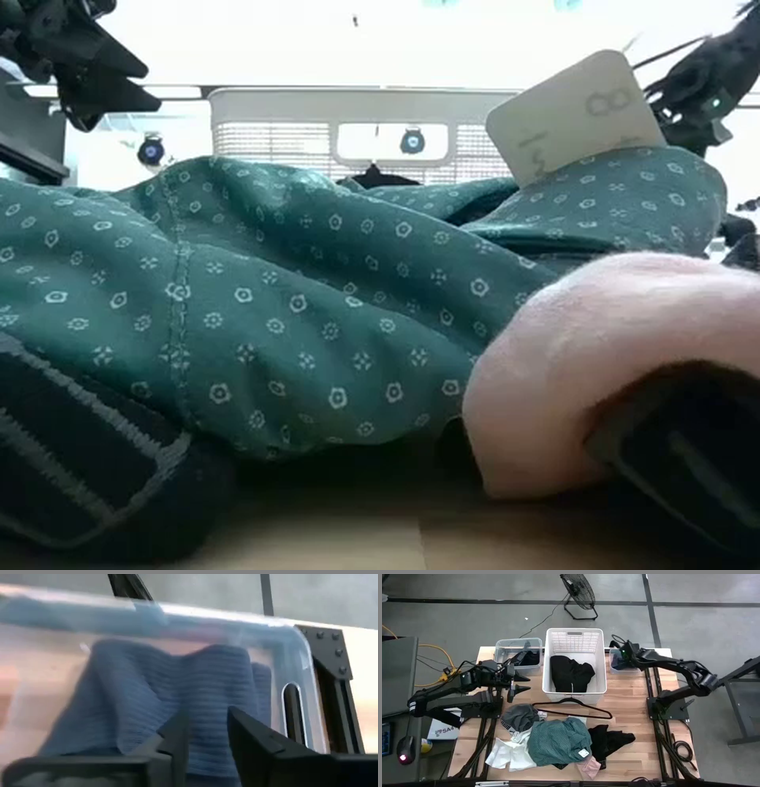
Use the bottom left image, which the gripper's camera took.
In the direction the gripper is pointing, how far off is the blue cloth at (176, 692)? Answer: Estimated 0.035 meters.
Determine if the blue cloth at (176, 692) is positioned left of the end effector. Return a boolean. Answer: true
